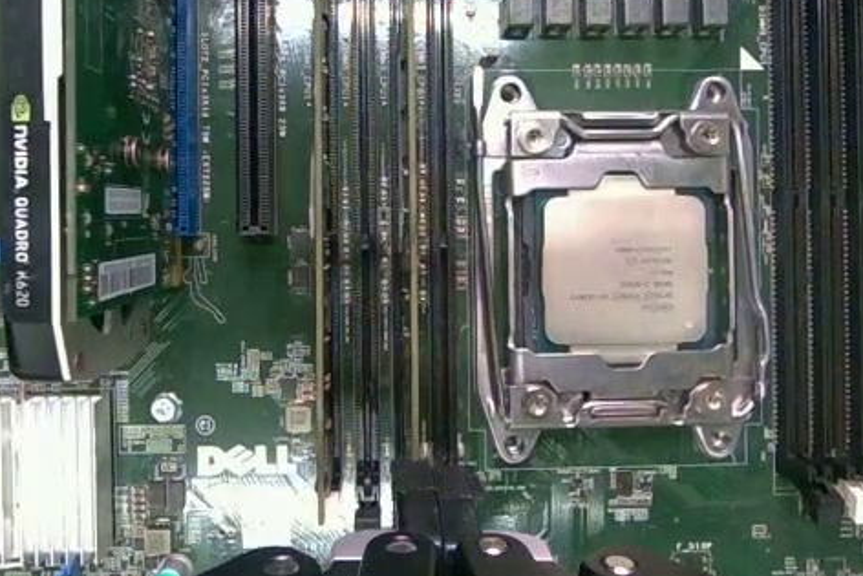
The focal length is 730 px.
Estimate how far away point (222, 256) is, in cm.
19.4
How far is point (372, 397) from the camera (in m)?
0.19
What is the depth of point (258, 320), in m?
0.19
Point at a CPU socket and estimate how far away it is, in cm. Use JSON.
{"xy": [624, 256], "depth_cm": 18.8}
